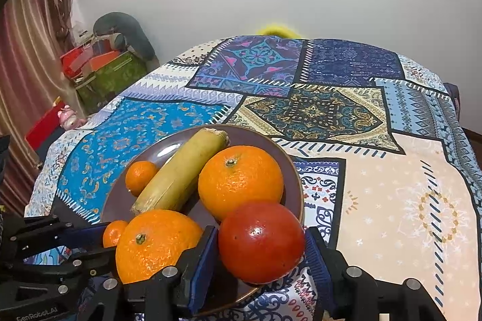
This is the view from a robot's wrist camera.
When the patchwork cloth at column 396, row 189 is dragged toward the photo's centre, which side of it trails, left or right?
Right
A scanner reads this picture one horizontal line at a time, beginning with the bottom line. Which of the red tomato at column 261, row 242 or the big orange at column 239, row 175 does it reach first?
The red tomato
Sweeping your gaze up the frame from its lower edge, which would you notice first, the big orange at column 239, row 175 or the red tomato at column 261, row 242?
The red tomato
